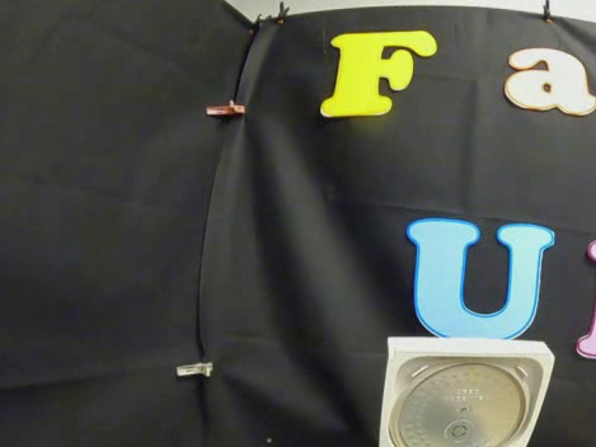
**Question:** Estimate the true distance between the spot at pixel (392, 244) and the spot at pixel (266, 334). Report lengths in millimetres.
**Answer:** 418 millimetres

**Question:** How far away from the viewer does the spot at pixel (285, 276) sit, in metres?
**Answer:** 1.038 metres

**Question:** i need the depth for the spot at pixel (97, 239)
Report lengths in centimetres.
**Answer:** 78.3 centimetres

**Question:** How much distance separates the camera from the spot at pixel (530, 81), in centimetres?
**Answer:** 88.5 centimetres

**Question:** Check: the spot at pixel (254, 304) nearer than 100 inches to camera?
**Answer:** yes

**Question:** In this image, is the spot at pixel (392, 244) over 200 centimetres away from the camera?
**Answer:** no

